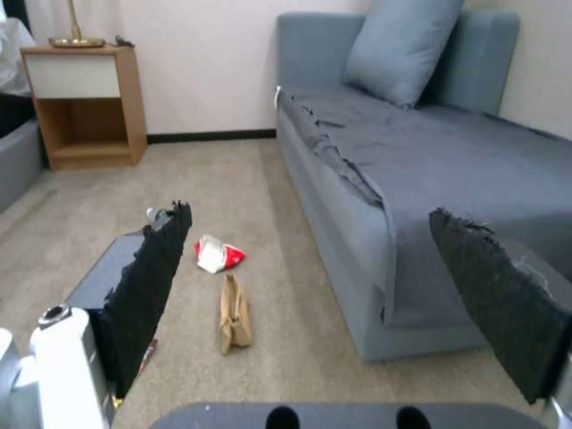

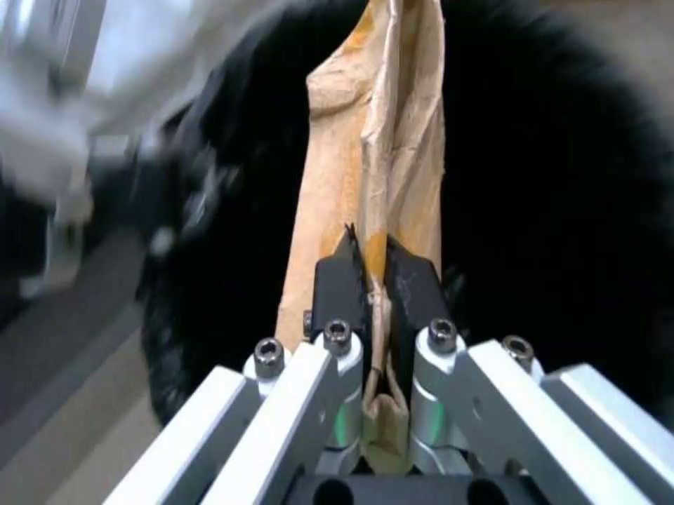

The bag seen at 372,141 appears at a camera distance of 12.6 cm.
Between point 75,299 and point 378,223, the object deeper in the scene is point 75,299.
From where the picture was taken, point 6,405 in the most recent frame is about 54.6 cm away.
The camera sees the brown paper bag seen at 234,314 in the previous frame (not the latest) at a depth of 74.0 cm.
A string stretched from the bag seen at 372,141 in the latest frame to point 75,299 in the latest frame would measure 66.2 cm.
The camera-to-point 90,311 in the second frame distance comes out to 60.8 cm.
